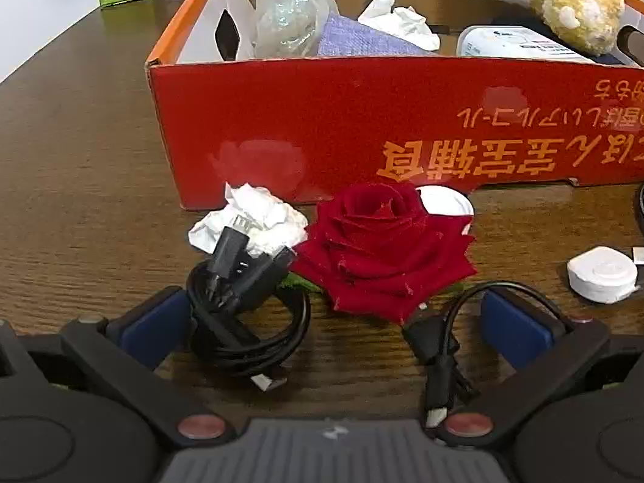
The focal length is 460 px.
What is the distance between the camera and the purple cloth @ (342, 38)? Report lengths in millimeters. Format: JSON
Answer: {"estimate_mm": 285}
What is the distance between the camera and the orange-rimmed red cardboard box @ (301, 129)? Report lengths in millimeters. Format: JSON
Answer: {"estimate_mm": 174}
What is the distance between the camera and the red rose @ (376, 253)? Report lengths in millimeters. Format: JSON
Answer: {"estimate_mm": 142}
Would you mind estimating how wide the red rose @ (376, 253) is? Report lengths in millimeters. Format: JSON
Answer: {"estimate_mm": 49}
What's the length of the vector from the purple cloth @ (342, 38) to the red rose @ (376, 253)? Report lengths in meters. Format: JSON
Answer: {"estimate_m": 0.184}
